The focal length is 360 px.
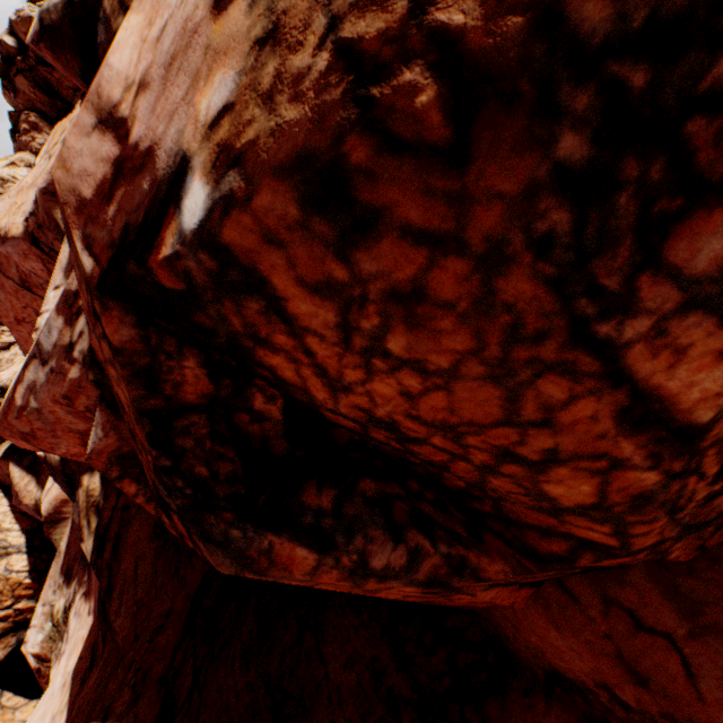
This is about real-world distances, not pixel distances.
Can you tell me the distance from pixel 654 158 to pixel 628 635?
17.8 feet

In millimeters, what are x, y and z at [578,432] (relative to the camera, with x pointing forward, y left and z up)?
(2828, -1701, -552)

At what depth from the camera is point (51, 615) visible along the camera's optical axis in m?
17.4

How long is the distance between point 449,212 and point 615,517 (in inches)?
129

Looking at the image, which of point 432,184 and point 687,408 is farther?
point 687,408

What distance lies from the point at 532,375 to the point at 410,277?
1131mm

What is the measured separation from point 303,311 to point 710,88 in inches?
105

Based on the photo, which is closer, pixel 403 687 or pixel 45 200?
pixel 403 687

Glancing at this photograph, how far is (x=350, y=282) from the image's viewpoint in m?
2.54

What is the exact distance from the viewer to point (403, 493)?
494cm

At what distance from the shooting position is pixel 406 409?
135 inches

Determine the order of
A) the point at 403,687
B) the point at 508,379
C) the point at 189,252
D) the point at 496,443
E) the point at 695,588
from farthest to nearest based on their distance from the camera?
1. the point at 403,687
2. the point at 695,588
3. the point at 496,443
4. the point at 189,252
5. the point at 508,379

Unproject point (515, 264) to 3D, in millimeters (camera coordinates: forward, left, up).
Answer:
(2139, -912, 571)

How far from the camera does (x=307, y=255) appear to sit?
8.21ft

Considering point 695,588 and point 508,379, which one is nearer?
point 508,379

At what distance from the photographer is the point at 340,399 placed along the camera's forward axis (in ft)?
12.4

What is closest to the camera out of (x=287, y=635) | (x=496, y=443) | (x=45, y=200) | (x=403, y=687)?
(x=496, y=443)

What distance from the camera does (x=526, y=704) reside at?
5711mm

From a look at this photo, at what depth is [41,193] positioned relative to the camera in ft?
46.4

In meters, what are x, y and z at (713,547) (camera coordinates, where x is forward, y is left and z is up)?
(4.08, -3.97, -2.10)

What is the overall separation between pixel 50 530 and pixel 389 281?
24.5 meters

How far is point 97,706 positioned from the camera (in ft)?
30.7

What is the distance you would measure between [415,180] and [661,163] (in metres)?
1.30
